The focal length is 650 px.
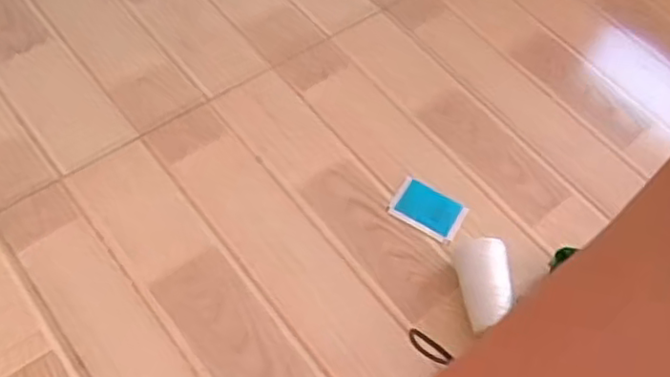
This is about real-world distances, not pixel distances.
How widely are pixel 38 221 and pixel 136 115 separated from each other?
0.578 feet

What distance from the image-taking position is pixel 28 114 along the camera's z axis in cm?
83.5

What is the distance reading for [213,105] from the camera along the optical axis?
86.0 cm

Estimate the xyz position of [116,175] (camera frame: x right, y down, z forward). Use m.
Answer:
(-0.260, -0.017, 0.797)

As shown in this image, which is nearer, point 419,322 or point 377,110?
point 419,322

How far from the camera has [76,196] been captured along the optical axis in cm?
78.1

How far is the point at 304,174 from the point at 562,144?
337 millimetres

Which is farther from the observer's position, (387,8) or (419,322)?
(387,8)

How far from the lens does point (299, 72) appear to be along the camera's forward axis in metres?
0.896

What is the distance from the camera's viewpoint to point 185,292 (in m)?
0.728

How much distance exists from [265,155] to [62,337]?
1.006ft

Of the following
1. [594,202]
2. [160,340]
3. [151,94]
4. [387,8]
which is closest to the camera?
[160,340]

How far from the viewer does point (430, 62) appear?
36.36 inches

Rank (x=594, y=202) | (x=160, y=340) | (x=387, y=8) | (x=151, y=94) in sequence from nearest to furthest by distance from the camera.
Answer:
(x=160, y=340), (x=594, y=202), (x=151, y=94), (x=387, y=8)

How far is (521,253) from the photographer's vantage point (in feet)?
2.542

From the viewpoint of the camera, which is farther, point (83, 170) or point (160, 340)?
point (83, 170)

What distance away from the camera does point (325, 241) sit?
30.37 inches

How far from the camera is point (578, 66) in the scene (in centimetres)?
90.1

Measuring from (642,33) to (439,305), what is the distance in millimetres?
537

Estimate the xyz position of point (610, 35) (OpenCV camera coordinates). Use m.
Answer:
(0.404, -0.224, 0.924)

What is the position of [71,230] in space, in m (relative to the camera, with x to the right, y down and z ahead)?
(-0.299, 0.047, 0.762)

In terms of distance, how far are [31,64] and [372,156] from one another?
1.527ft

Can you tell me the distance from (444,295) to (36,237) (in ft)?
1.515
